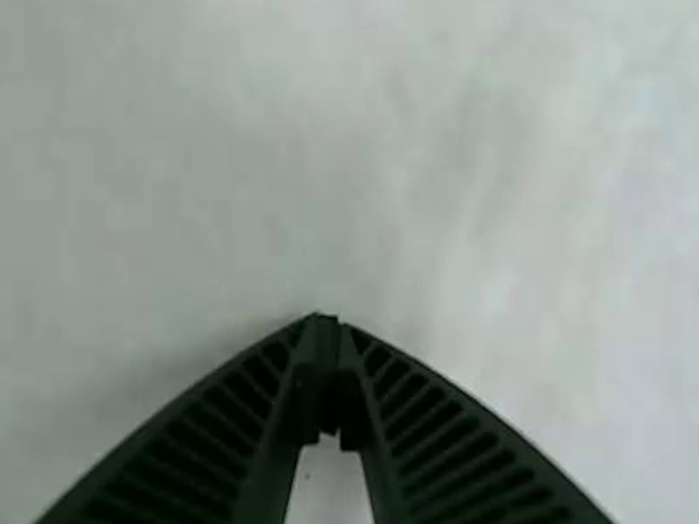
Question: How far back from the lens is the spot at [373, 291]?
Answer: 0.124 meters.

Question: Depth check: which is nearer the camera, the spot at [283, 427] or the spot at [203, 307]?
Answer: The spot at [283, 427].

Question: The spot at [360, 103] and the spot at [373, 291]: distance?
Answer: 0.029 meters.

